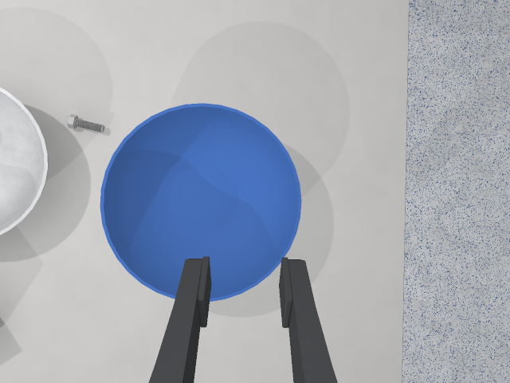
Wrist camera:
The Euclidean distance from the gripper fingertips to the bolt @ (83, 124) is 30.4 centimeters.
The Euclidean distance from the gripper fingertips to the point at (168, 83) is 30.5 centimeters.
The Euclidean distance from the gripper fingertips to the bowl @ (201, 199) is 26.7 centimeters.
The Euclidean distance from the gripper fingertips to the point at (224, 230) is 26.8 centimeters.
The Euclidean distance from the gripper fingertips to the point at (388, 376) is 40.8 centimeters.
